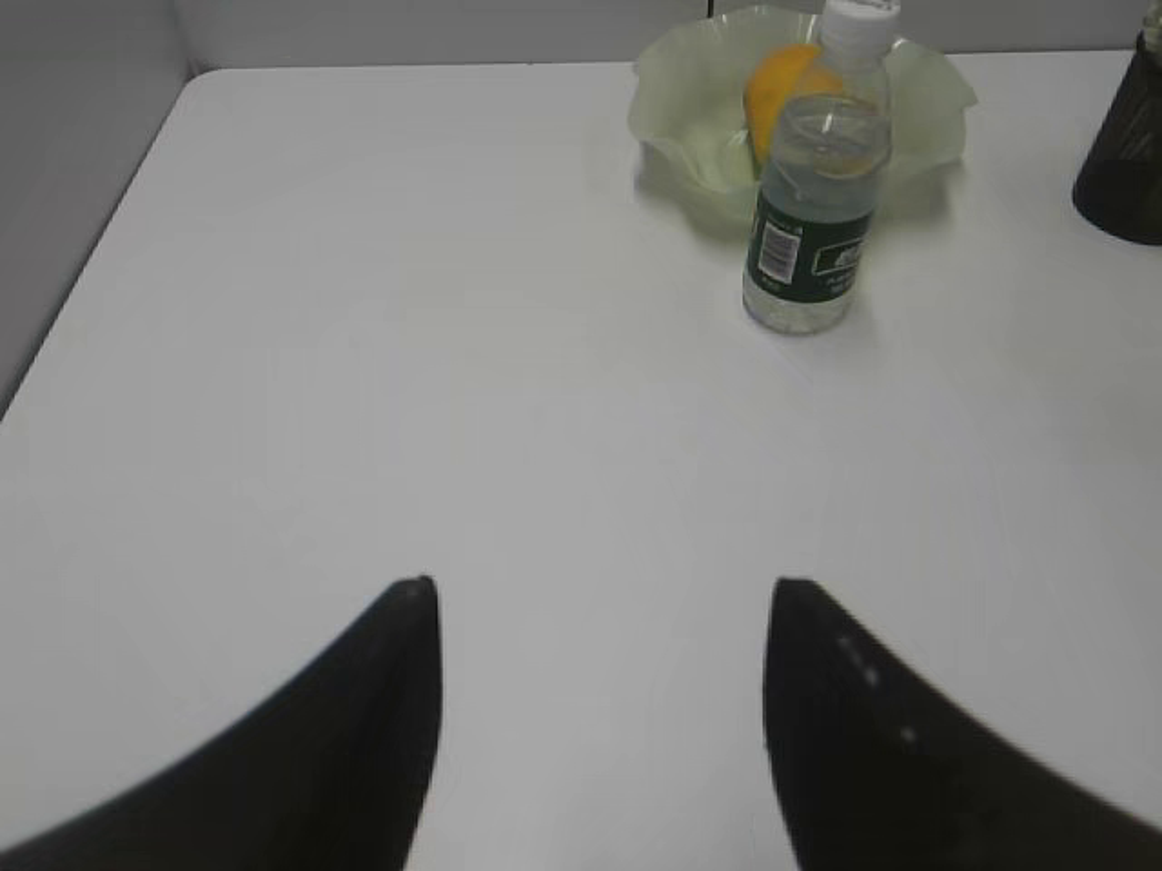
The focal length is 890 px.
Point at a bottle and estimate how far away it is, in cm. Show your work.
Location: (832, 135)
Edge pixels: (770, 147), (881, 177)
Span in the image = sqrt((881 - 770)^2 + (177 - 147)^2) = 115 px
True span ≈ 5.3 cm
Depth = focal length * true span / span in the image = 890 * 5.3 / 115 = 41.0 cm
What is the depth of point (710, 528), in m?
0.402
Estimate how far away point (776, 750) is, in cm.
11.3
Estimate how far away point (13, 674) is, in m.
0.360
